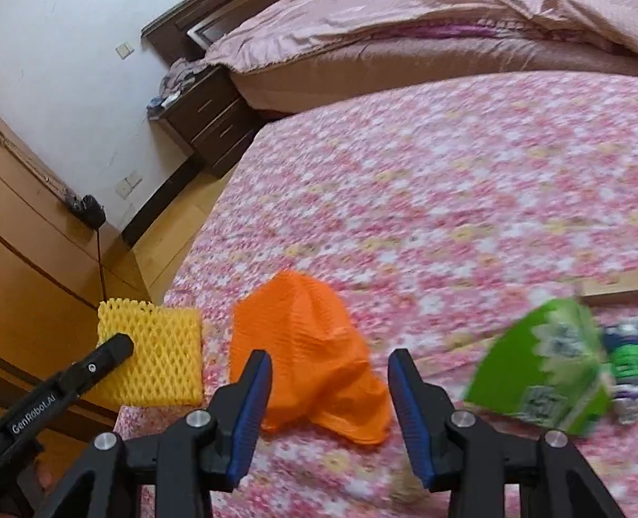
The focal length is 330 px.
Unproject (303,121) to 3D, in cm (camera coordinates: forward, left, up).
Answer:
(37.8, 2.0, 17.0)

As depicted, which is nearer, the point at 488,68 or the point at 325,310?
the point at 325,310

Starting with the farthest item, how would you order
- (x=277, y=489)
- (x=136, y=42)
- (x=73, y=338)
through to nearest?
1. (x=136, y=42)
2. (x=73, y=338)
3. (x=277, y=489)

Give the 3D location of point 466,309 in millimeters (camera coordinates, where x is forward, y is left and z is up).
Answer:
(155, -76, -25)

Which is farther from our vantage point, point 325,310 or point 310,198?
point 310,198

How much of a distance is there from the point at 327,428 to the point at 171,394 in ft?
0.38

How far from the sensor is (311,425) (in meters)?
0.16

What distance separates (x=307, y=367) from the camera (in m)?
0.15

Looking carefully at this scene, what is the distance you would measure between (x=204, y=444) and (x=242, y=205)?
0.905 feet

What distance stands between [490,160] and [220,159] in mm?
1672

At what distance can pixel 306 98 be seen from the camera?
1232 millimetres

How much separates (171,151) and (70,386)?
1960 mm

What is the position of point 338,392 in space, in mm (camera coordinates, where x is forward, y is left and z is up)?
(148, -9, -64)

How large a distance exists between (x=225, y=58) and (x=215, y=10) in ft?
1.68

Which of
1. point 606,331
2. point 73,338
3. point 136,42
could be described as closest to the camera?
point 606,331

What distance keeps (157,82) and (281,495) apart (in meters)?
2.05

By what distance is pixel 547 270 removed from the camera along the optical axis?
143mm

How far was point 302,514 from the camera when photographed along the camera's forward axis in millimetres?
129

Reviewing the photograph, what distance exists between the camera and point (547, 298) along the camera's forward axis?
5.32 inches

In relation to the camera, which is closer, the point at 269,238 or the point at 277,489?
the point at 277,489

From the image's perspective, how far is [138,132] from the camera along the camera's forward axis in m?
1.60

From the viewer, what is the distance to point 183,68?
1.47 meters

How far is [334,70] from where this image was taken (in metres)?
0.97
